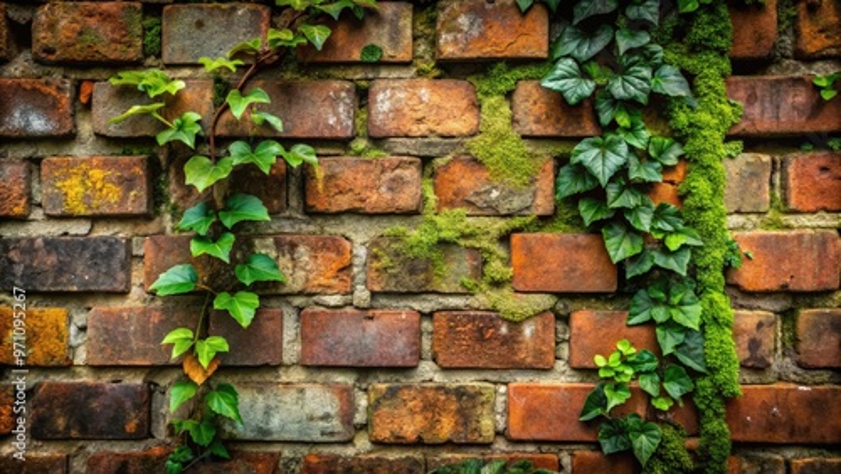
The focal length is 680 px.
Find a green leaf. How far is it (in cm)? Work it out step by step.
Location: (601, 155)
Edge pixels: (571, 157), (628, 155)
Size in the image = sqrt((628 - 571)^2 + (157 - 155)^2) = 57 px
Real size ≈ 9.0 cm
Depth = focal length * real size / size in the image = 680 * 9.0 / 57 = 107.4 cm
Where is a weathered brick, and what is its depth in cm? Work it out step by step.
Location: (555, 412)
Edge pixels: (508, 412), (645, 409)
Size in the image = sqrt((645 - 508)^2 + (412 - 409)^2) = 137 px
Real size ≈ 22.1 cm
Depth = focal length * real size / size in the image = 680 * 22.1 / 137 = 109.7 cm
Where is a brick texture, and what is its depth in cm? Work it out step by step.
Location: (431, 414)
Edge pixels: (369, 414), (491, 414)
Size in the image = 491 - 369 = 122 px
Real size ≈ 20.0 cm
Depth = focal length * real size / size in the image = 680 * 20.0 / 122 = 111.5 cm
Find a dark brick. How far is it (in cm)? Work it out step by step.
Location: (491, 340)
Edge pixels: (433, 338), (554, 343)
Size in the image = sqrt((554 - 433)^2 + (343 - 338)^2) = 121 px
Real size ≈ 19.6 cm
Depth = focal length * real size / size in the image = 680 * 19.6 / 121 = 110.1 cm
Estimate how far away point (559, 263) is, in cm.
109.9
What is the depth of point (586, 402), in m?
1.094
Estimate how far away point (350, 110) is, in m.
1.100
